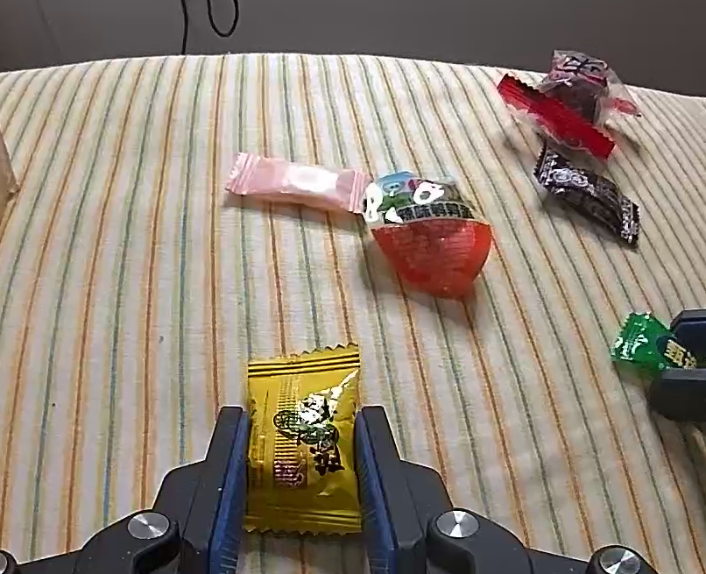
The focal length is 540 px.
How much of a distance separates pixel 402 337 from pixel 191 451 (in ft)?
0.22

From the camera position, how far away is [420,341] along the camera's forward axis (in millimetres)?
154

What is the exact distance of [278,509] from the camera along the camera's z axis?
111 mm

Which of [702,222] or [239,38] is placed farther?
[239,38]

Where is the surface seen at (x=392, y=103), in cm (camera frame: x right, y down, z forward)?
(1.8, -7.9, 22.5)

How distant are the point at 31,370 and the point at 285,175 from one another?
0.341 ft

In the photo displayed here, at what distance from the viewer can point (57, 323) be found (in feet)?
0.45

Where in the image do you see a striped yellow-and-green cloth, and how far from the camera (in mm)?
(103, 245), 158 mm

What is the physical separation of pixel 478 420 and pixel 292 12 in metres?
0.51

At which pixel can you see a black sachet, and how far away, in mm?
(583, 194), 194 mm

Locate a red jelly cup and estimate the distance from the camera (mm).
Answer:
(431, 240), 159 mm

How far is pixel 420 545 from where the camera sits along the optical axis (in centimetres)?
7.8

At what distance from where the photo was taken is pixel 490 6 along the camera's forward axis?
536 millimetres

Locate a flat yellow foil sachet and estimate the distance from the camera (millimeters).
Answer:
(305,447), 113 millimeters

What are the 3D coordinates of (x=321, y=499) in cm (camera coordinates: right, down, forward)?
(-0.6, 4.6, 11.0)

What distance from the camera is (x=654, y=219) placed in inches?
8.19

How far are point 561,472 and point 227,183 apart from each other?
0.456ft

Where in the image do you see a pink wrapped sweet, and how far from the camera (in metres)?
[294, 180], 0.180 metres

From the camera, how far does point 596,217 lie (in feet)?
0.64

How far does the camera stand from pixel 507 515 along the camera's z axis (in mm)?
125

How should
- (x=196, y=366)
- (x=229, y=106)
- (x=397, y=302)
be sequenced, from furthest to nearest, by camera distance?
1. (x=229, y=106)
2. (x=397, y=302)
3. (x=196, y=366)

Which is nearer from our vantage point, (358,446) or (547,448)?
(358,446)
